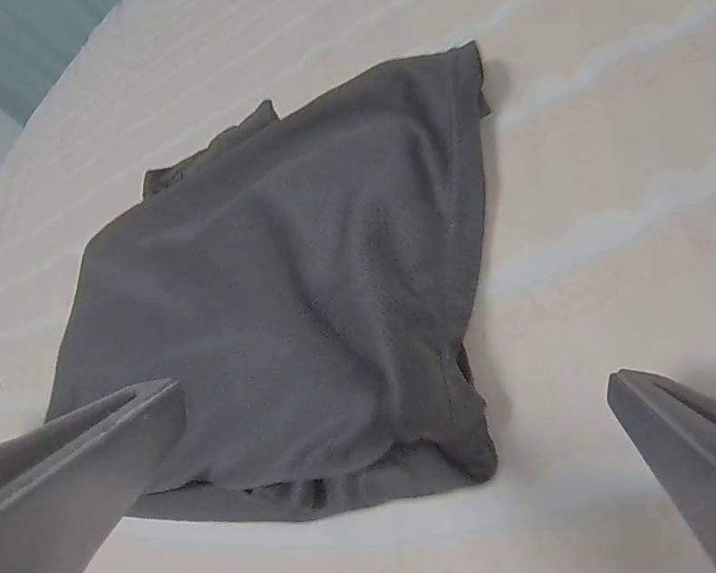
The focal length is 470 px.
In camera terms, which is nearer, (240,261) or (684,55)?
(684,55)

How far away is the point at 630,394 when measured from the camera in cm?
9.0

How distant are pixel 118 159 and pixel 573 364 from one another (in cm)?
49.9

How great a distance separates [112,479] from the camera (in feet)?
0.26

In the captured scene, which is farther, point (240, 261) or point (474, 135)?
point (240, 261)

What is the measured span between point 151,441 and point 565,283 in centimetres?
13.1

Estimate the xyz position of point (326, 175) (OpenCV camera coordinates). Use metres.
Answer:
(-0.015, -0.051, 0.214)

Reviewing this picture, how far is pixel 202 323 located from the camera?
23.0 cm

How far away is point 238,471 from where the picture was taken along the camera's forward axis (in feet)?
0.59

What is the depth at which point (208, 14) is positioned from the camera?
0.56 meters

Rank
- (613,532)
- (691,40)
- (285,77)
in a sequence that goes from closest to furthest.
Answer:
(613,532) < (691,40) < (285,77)

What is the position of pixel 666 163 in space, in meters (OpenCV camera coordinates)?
(0.111, -0.039, 0.145)

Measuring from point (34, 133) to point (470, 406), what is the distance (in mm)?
1181

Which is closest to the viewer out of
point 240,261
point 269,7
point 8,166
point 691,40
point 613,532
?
point 613,532

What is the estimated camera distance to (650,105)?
15.5cm

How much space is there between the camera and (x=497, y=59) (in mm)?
214

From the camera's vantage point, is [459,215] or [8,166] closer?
[459,215]

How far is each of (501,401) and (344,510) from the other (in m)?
0.07

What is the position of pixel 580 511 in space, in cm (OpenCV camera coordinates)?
(6.1, 6.7, 12.6)

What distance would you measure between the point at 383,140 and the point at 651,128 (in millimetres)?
113

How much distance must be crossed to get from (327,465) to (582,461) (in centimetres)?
8.0

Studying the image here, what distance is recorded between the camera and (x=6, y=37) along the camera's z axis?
5.629 ft

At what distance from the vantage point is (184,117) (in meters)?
0.42
